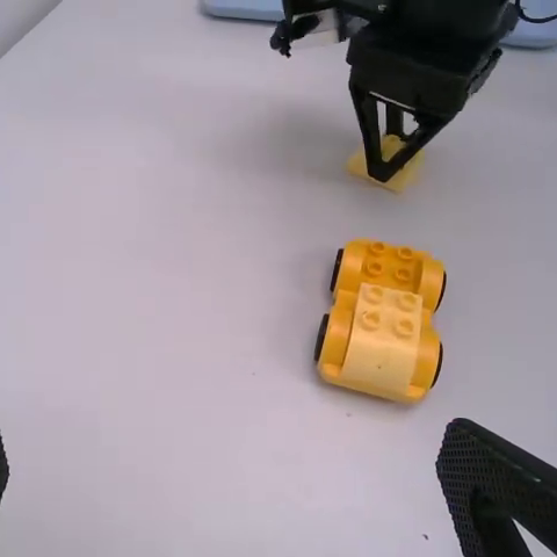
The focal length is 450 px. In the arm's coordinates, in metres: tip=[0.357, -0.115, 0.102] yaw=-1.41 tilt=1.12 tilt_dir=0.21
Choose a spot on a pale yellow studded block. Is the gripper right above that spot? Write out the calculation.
Pale yellow studded block: pixel (382, 331)
Going straight down, the gripper lands at: (257, 546)
Error right in the image ~ 0.068 m
Error up in the image ~ 0.085 m
Image right, in the arm's axes = (cos(yaw), sin(yaw)) = (cos(-1.41), sin(-1.41)) = (0.160, -0.987)
Image up, in the arm's axes = (-sin(yaw), cos(yaw)) = (0.987, 0.160)
Move = error right * image right + error up * image up = 0.068 * (0.160, -0.987) + 0.085 * (0.987, 0.160) = (0.095, -0.054) m
New position = tip + move = (0.357, -0.115) + (0.095, -0.054) = (0.452, -0.169) m
Length of the move = sqrt(0.095**2 + (-0.054)**2) = 0.109 m
Lined up (within 0.02 m)? 0.109 >= 0.02, so no
